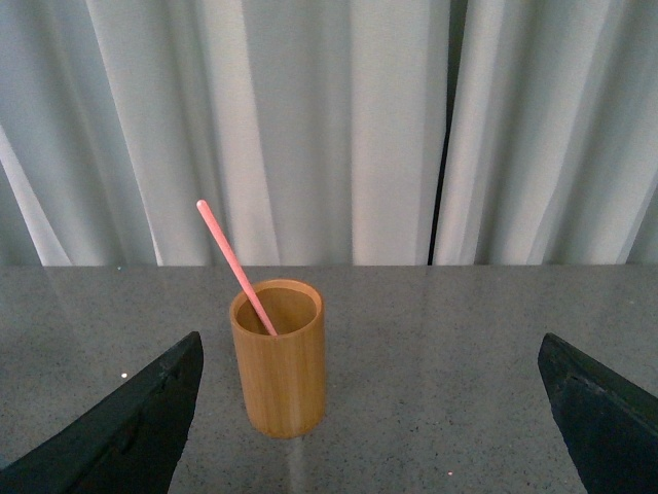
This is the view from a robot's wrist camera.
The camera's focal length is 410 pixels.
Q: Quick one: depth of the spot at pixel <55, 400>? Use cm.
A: 42.5 centimetres
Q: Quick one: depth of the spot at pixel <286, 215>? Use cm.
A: 60.7 centimetres
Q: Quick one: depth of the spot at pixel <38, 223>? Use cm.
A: 61.2 centimetres
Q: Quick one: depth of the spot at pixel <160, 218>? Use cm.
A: 61.2 centimetres
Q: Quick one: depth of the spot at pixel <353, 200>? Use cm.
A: 59.9 centimetres
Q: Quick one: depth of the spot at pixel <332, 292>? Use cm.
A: 58.5 centimetres
